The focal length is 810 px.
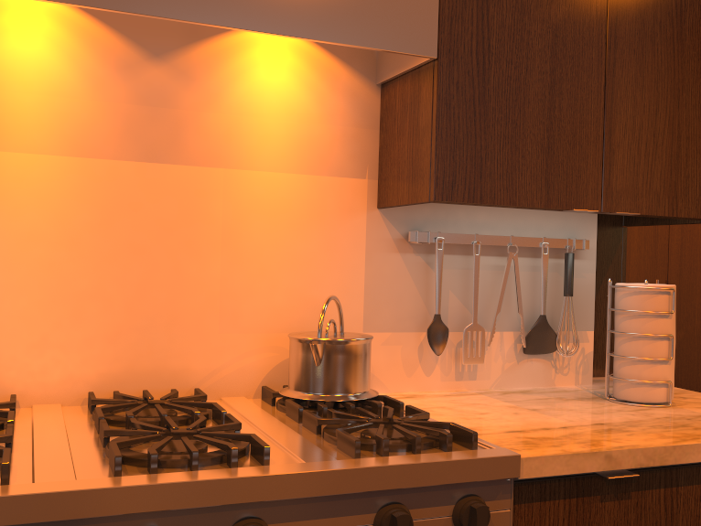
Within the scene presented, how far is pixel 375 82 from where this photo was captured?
1995 mm

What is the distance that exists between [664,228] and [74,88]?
316cm

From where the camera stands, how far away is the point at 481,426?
1628mm

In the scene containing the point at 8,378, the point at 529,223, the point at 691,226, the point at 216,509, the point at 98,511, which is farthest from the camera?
the point at 691,226

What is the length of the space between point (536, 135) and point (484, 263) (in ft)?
1.39

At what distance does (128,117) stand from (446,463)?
3.35 feet

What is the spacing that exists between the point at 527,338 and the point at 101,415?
111 cm

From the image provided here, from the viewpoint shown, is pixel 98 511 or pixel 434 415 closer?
pixel 98 511

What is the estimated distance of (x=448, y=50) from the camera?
1727 mm

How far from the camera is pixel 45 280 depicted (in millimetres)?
1733

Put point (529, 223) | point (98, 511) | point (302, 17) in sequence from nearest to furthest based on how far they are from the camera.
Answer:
point (98, 511), point (302, 17), point (529, 223)

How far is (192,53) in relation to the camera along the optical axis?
184cm

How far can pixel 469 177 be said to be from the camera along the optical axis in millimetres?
1747

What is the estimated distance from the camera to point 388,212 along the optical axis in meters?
2.01

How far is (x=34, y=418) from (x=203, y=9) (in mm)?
842

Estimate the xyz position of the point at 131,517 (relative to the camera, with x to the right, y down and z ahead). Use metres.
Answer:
(-0.31, 0.36, 1.16)

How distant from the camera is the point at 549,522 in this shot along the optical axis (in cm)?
143

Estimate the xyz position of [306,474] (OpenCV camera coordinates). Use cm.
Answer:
(-7, 32, 123)

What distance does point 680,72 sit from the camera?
1959 mm

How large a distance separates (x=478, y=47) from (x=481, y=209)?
49 centimetres

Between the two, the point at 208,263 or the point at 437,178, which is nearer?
the point at 437,178

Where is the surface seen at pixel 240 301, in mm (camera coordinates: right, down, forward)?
(-253, 88, 1882)

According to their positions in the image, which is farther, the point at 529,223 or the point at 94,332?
the point at 529,223
